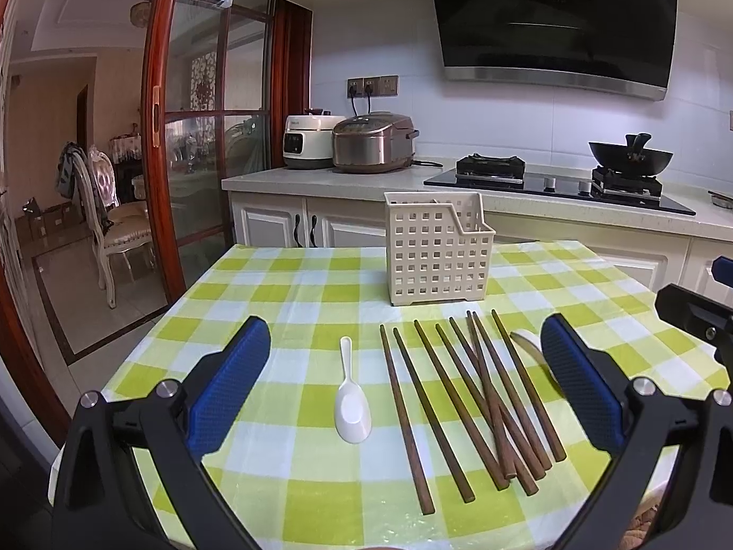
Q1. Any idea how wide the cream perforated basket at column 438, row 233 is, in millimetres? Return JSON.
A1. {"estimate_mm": 144}

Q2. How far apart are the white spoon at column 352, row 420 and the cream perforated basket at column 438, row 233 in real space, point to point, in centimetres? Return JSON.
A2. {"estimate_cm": 25.9}

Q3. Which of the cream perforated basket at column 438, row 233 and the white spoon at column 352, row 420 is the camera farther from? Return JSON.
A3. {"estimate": "cream perforated basket"}

